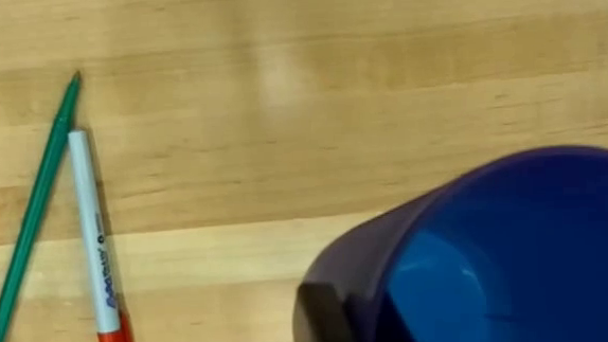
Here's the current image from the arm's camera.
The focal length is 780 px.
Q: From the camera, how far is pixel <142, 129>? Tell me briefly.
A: Pixel <142, 129> lies at roughly 342 mm from the camera.
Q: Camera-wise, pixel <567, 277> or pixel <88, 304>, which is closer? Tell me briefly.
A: Comparing how far pixel <567, 277> and pixel <88, 304> are from the camera, the nearer is pixel <567, 277>.
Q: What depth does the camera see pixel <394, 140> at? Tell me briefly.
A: Pixel <394, 140> lies at roughly 353 mm from the camera.
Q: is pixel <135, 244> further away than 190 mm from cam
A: Yep
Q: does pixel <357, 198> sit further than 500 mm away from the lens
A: Nope
